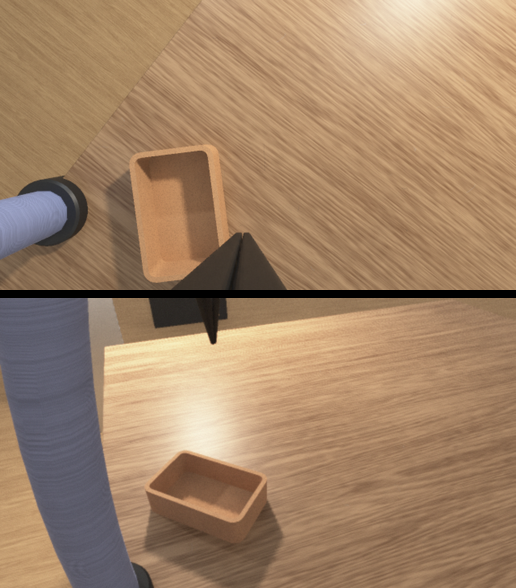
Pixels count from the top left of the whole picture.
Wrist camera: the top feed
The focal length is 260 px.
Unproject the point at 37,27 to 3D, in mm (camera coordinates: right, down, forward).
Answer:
(-921, -490, 1105)

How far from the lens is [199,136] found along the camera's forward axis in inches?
14.44

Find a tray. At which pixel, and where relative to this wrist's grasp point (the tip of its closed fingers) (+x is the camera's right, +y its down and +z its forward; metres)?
[178, 208], offset (-0.101, 0.037, 0.216)

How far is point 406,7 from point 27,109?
4.568 feet

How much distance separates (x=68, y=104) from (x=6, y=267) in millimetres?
927

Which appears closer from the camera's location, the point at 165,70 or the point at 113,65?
the point at 165,70

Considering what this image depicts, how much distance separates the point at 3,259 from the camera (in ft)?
1.218

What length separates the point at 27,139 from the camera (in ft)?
3.651

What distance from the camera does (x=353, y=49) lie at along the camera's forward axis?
364 millimetres

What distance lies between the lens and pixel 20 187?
1.116 meters

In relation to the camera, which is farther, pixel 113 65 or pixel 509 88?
pixel 113 65

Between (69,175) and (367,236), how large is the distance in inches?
16.69

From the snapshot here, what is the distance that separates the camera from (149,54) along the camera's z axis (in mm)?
1104

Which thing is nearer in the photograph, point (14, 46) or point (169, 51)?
point (169, 51)

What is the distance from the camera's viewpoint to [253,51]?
1.196 feet

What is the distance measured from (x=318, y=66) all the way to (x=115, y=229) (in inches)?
14.21

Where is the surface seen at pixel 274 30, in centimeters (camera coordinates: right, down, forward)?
(2.2, -15.7, 36.4)

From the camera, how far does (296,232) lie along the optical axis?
0.368m
